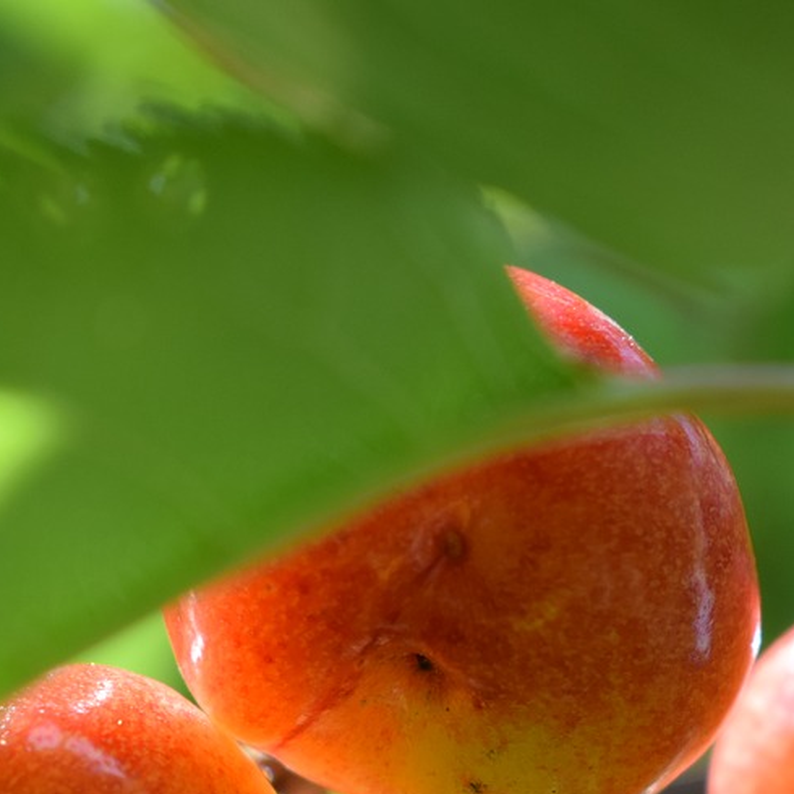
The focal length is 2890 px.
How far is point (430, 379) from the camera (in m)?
0.079
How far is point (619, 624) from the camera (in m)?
0.104
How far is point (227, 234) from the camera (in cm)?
7.7
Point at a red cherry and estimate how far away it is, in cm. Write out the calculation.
Position in the image: (503, 627)
Edge pixels: (232, 731), (742, 527)
Size in pixels = √((742 − 232)² + (731 − 527)²) = 549 px
Actual size ≈ 2.0 cm
Distance from the camera = focal length × actual size / size in pixels = 2890 × 2.0 / 549 = 10.5 cm
